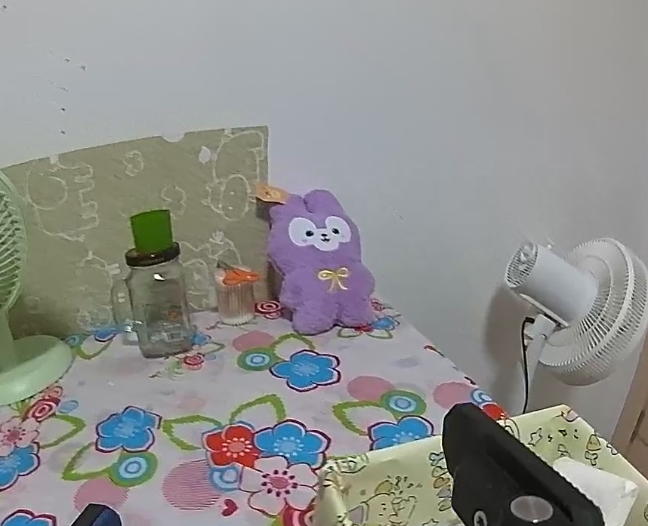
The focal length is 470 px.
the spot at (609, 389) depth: 114.8 centimetres
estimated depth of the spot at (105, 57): 58.5 centimetres
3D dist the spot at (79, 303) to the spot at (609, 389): 135.0 centimetres
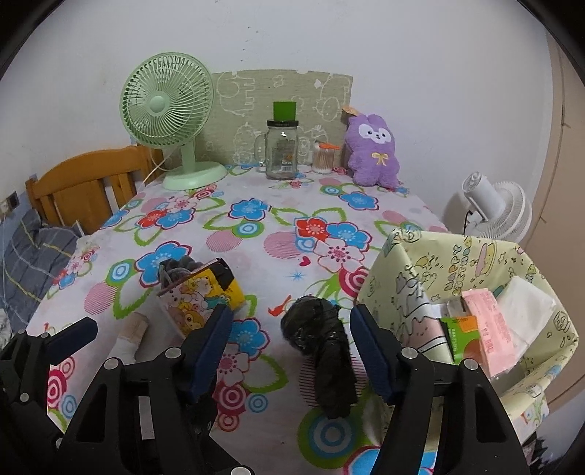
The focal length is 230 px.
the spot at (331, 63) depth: 44.6 centimetres
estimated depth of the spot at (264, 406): 14.6 centimetres
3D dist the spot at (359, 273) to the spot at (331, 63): 56.2 centimetres
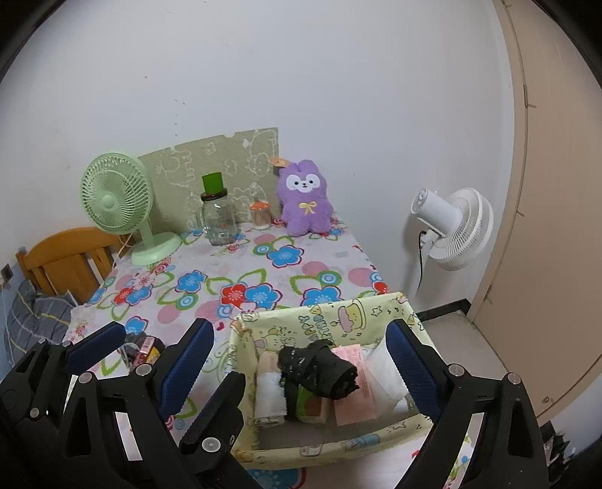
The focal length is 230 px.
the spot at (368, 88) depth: 54.6 centimetres
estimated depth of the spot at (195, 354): 9.0 centimetres
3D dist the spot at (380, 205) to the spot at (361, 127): 27.9 centimetres
